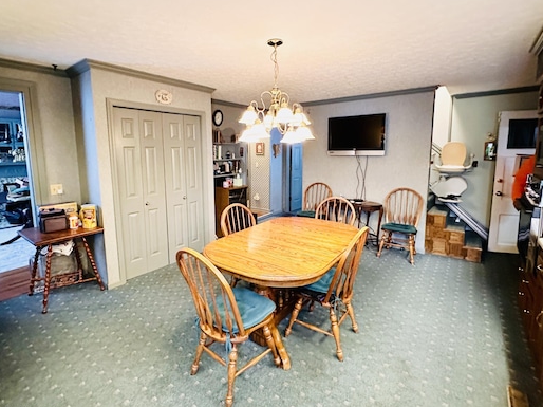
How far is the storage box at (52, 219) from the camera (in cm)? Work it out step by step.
Edges: (38, 221), (69, 221)
Physical span: about 30.5 cm
Span in pixels = 69 - 38 = 31 px
Focal length: about 290 px
Distance = focal length * physical span / span in pixels = 290 * 30.5 / 31 = 285.3 cm
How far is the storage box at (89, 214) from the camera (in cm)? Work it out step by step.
Edges: (88, 203), (88, 228)
Physical span: about 26.4 cm
Span in pixels = 228 - 203 = 25 px
Distance = focal length * physical span / span in pixels = 290 * 26.4 / 25 = 306.2 cm
